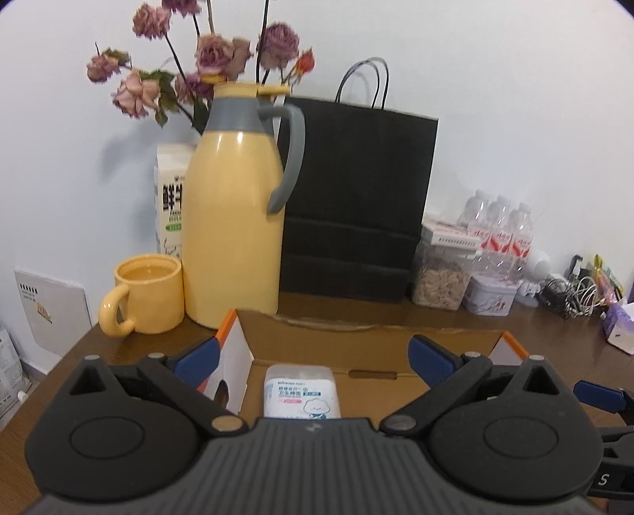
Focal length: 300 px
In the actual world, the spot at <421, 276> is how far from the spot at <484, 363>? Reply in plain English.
Close to 43.7 centimetres.

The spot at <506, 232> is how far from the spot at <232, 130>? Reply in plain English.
Around 57.2 centimetres, point to point.

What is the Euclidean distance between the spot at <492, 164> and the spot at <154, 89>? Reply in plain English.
The distance is about 65.2 centimetres.

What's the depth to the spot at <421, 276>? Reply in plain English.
Looks like 50.2 centimetres.

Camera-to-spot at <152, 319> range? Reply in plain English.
Roughly 33.4 centimetres.

